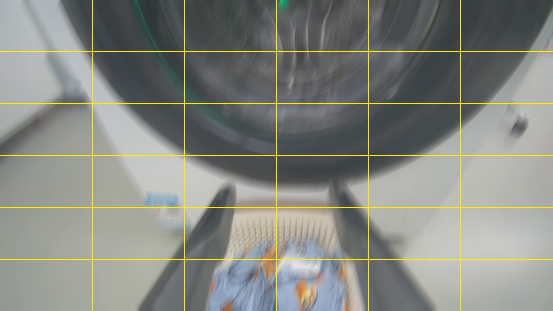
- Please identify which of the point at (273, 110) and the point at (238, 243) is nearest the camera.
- Looks like the point at (273, 110).
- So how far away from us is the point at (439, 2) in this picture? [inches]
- Its depth is about 9.6 in.
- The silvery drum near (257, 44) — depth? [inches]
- Its depth is about 12.9 in.
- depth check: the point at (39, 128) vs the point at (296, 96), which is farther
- The more distant is the point at (39, 128).
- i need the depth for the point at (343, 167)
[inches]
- The point at (343, 167) sits about 13.6 in away.
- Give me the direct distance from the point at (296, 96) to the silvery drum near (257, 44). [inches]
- I get 3.6 in.
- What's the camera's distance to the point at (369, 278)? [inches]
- The depth is 2.8 in.
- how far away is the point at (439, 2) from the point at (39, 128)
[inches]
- 48.3 in or so.
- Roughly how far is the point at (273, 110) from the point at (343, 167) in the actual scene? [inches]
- That's roughly 5.2 in.
